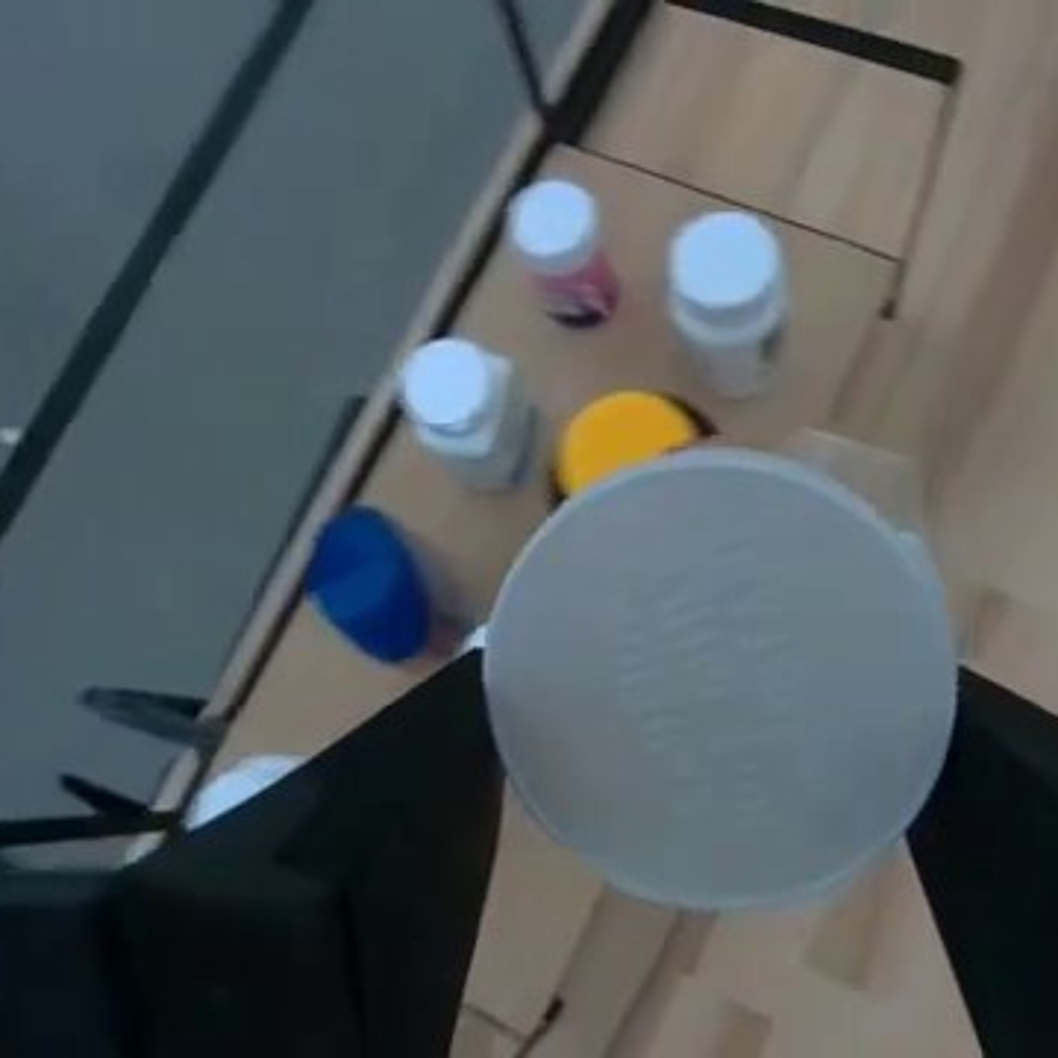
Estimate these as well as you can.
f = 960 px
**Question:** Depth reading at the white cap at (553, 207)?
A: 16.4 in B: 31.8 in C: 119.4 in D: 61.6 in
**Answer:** A

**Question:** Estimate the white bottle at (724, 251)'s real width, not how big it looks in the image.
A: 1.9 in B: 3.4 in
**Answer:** A

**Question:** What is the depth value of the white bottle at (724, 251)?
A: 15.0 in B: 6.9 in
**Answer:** A

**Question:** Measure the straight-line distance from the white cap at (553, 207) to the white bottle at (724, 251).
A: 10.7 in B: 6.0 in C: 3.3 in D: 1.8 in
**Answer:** C

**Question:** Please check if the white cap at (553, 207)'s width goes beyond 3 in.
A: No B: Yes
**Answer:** A

